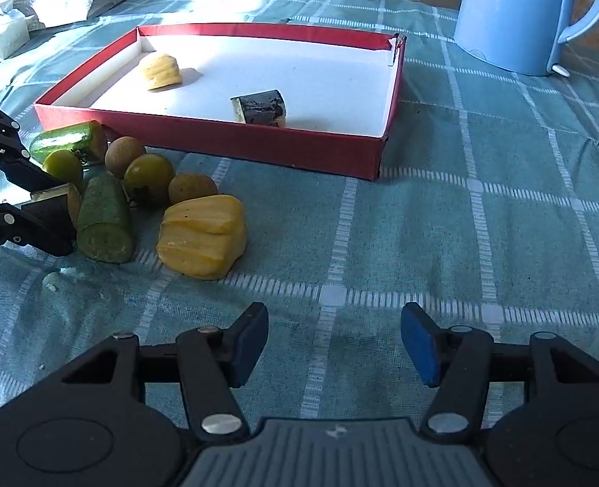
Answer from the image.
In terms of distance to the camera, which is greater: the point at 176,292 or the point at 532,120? The point at 532,120.
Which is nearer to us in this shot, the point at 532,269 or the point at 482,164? The point at 532,269.
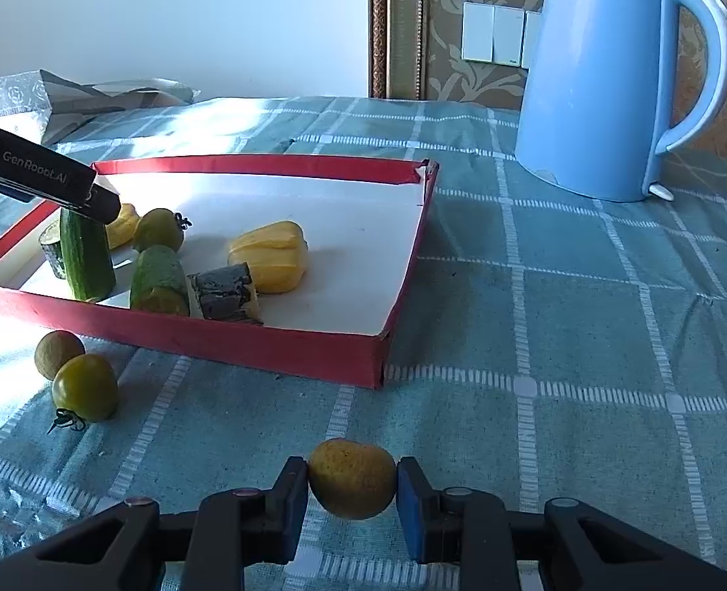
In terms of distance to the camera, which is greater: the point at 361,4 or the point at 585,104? The point at 361,4.
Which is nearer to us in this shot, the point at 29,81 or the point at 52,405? The point at 52,405.
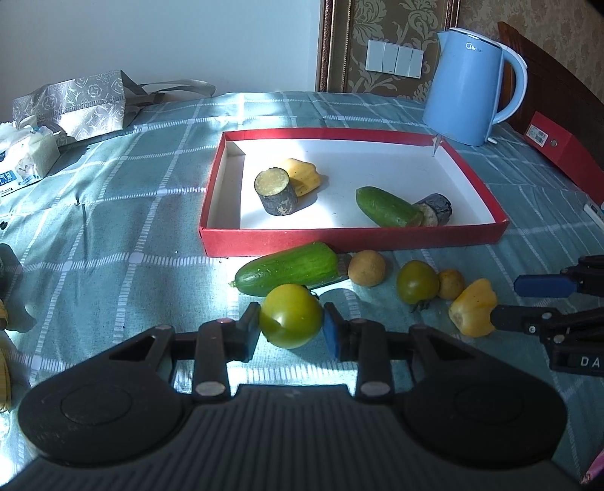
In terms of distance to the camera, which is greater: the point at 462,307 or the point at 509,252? The point at 509,252.
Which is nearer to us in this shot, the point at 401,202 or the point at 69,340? The point at 69,340.
